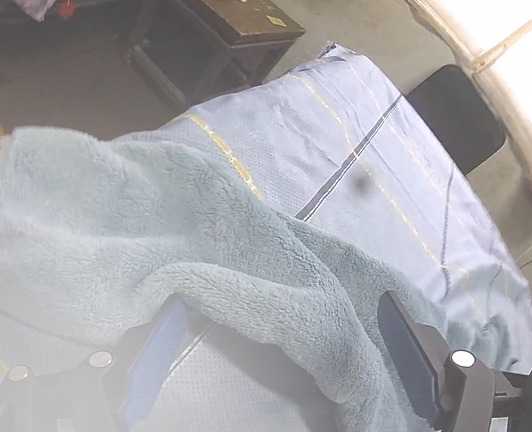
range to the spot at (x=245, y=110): 22 cm
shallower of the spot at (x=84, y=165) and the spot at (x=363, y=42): The spot at (x=84, y=165)
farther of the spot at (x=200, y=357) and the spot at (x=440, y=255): The spot at (x=440, y=255)
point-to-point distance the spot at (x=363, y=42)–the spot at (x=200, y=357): 130 cm
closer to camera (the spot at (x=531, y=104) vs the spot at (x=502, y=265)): The spot at (x=502, y=265)
